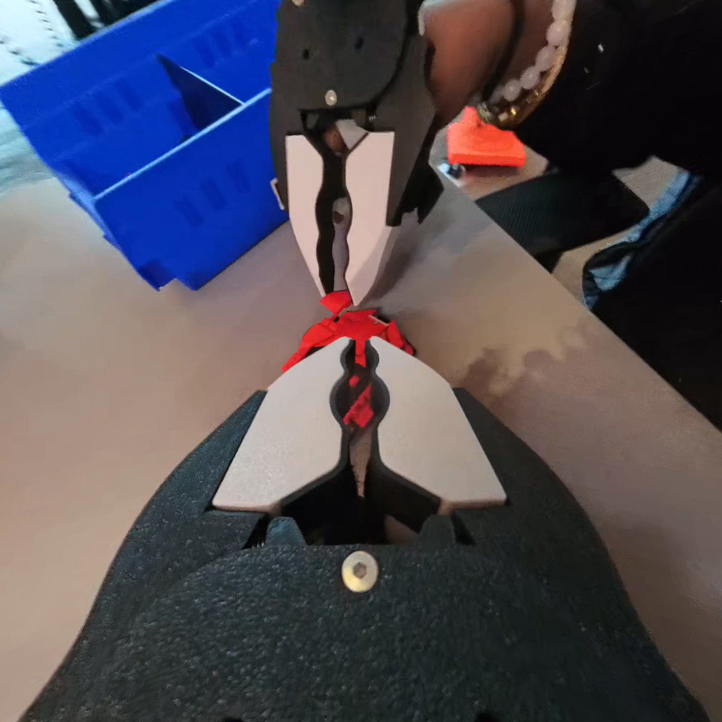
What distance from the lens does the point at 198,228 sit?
23.3 centimetres

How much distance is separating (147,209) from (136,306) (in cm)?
11.2

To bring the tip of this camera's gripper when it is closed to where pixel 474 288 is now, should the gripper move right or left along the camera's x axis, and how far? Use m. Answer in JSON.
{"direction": "right", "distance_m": 0.090}

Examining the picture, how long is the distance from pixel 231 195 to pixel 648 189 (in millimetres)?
1500

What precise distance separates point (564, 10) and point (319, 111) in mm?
143

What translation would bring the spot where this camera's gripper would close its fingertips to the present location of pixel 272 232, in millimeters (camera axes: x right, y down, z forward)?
(-86, -115, 148)

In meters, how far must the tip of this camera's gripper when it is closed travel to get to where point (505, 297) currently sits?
0.15

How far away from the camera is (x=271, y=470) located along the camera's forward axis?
0.07m

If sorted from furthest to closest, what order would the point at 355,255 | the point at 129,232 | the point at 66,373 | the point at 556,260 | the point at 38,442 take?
the point at 556,260 > the point at 66,373 > the point at 38,442 > the point at 129,232 > the point at 355,255

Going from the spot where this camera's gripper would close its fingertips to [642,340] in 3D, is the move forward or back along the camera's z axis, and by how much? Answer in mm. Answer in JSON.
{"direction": "forward", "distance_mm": 90}

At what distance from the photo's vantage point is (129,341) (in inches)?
10.22

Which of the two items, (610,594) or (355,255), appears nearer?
(610,594)

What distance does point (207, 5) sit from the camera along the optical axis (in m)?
0.30

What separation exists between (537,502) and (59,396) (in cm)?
33.4

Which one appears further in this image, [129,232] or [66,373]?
[66,373]

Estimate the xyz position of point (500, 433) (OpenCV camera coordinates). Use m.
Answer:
(0.037, 0.019, 0.080)

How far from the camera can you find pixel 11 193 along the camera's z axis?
1.231ft

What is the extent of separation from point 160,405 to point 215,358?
0.05 metres

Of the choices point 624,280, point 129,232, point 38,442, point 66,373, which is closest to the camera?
point 129,232

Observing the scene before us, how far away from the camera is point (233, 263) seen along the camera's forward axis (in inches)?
11.11

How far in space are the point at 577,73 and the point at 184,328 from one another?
13.08 inches

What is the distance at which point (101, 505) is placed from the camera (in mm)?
205

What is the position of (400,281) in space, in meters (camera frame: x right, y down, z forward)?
(0.033, -0.065, 0.251)

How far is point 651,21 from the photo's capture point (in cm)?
18.0

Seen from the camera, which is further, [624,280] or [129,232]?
[624,280]

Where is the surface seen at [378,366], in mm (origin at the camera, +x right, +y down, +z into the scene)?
(6, 2, 105)

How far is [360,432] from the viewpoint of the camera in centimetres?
20.4
